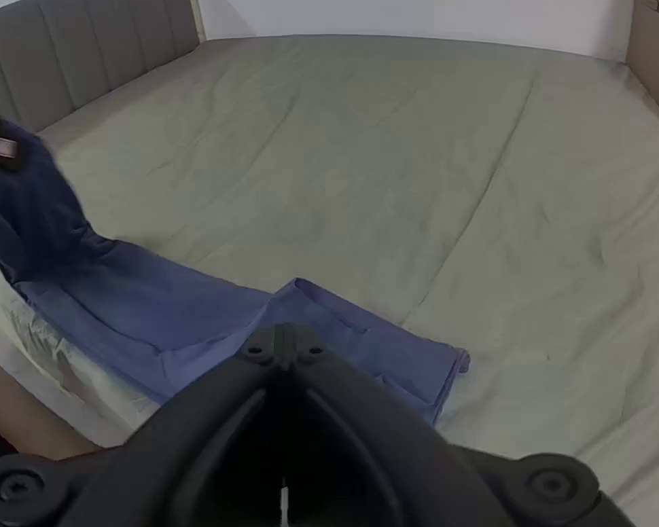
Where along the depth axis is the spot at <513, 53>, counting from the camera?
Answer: ~0.872m.
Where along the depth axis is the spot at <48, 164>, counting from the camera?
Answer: ~0.312m.
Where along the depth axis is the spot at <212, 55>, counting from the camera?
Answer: ~1.062m.
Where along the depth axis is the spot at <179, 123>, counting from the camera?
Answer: ~0.702m.
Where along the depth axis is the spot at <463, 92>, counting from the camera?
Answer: ~0.702m.
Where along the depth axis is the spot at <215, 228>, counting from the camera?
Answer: ~0.468m.
